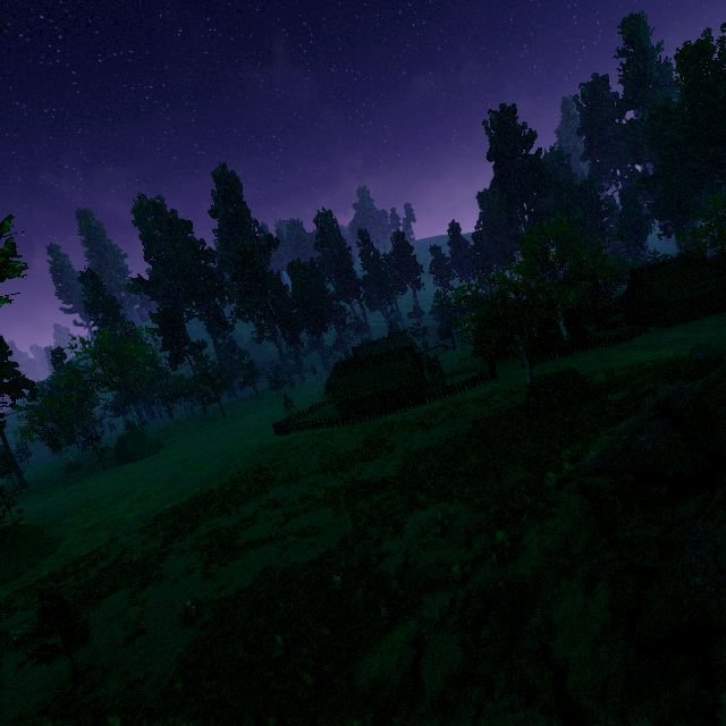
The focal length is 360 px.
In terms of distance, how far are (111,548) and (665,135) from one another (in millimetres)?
117986

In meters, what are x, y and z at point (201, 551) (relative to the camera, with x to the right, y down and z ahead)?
(-9.86, 11.52, 22.14)

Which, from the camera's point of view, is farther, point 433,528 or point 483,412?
point 483,412

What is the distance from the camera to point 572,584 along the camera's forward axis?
623cm

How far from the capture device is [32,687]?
13.9 meters

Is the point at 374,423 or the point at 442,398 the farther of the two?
the point at 442,398

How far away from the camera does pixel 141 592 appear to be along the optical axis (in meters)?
19.5

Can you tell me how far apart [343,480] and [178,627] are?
14590mm

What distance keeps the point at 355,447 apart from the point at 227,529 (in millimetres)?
13475

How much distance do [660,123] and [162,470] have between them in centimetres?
11778

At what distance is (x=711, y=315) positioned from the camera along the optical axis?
44.7 metres

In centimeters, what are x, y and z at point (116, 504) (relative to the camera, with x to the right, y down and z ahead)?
(-2746, 1572, 4041)

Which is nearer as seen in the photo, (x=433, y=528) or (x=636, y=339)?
(x=433, y=528)

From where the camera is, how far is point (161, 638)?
14273 millimetres

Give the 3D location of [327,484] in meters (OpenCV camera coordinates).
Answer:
(-2.74, 9.36, 27.86)

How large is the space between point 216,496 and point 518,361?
1686 inches

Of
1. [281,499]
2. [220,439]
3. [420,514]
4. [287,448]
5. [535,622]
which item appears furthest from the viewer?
[220,439]

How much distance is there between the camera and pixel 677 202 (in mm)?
78750

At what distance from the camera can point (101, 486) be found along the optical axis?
50.7 m

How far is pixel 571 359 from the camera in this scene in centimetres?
4178

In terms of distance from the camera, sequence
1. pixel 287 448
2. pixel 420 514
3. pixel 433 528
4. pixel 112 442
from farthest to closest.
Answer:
pixel 112 442 > pixel 287 448 > pixel 420 514 > pixel 433 528

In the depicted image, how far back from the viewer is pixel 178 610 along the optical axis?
16.1 meters

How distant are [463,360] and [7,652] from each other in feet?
204
